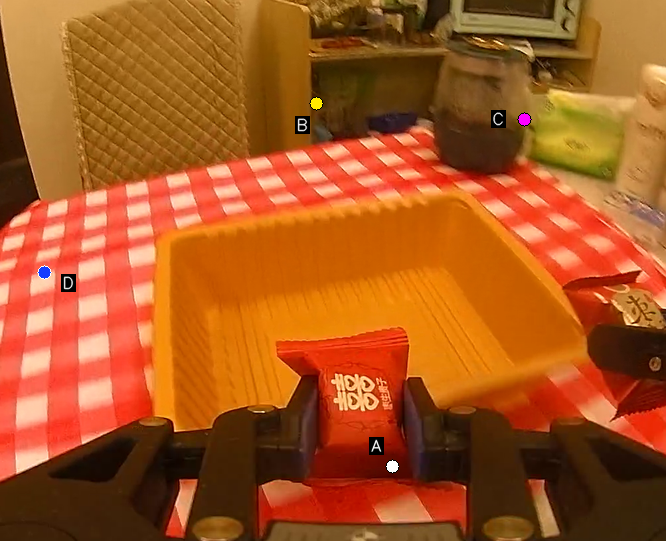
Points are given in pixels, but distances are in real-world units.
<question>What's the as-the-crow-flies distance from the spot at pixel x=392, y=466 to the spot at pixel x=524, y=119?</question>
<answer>roughly 557 mm</answer>
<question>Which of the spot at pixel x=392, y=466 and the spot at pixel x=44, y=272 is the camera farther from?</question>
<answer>the spot at pixel x=44, y=272</answer>
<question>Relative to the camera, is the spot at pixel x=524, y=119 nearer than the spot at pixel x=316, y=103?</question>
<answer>yes</answer>
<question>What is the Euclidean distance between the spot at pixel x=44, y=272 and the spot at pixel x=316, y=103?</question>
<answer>roughly 1089 mm</answer>
